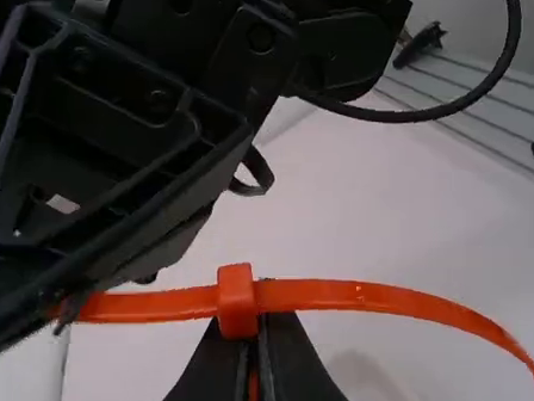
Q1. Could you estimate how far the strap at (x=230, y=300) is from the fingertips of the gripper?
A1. 0.022 m.

